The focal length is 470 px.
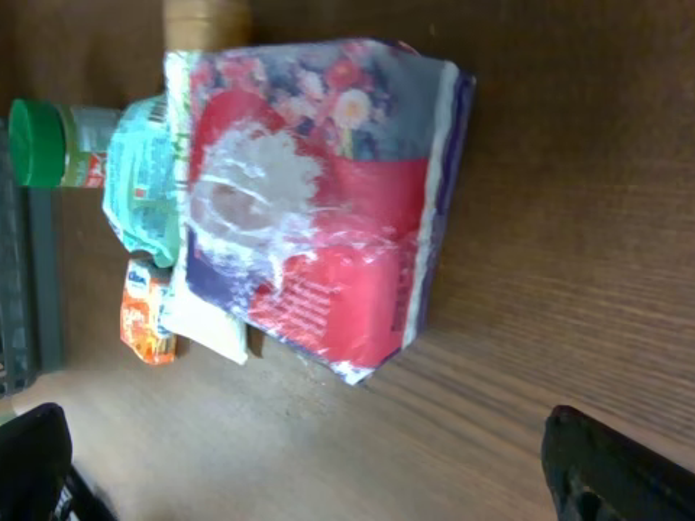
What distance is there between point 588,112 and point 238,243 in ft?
0.453

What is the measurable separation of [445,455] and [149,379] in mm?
301

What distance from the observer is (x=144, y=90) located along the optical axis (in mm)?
370

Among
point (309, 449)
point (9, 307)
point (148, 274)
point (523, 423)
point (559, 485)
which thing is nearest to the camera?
point (559, 485)

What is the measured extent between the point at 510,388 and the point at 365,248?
84 millimetres

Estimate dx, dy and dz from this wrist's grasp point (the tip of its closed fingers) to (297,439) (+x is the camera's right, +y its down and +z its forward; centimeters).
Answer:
(-2.1, 7.3, 18.7)

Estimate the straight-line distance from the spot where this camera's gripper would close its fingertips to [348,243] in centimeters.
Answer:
8.3

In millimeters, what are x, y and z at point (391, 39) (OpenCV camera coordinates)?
(19, -99, 212)

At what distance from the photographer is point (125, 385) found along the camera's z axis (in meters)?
0.455

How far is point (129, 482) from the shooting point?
470 mm

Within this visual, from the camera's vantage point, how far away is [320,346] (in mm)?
180

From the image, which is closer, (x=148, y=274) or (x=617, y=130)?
(x=617, y=130)

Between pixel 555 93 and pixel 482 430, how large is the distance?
5.26 inches

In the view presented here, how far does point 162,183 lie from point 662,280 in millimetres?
253

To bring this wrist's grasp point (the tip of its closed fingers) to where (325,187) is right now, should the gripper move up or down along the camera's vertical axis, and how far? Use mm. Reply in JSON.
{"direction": "up", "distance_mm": 60}

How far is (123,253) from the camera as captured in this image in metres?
0.425

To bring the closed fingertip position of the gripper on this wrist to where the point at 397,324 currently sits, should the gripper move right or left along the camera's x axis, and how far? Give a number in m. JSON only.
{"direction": "right", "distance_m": 0.028}

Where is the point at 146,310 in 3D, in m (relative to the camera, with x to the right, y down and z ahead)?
(-0.156, 0.039, 0.352)

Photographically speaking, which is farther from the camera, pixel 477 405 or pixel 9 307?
pixel 9 307

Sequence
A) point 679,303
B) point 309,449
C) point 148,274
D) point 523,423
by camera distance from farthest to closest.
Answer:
point 148,274 → point 309,449 → point 523,423 → point 679,303

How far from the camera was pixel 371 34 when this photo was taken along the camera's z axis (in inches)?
8.62

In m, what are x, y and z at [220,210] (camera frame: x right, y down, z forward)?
(-0.056, -0.022, 0.202)

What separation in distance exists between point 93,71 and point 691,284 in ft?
1.620

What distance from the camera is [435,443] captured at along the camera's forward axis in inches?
8.55

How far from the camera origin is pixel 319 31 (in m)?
0.240

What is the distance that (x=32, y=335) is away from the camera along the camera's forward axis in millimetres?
558

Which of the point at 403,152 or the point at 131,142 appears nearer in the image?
the point at 403,152
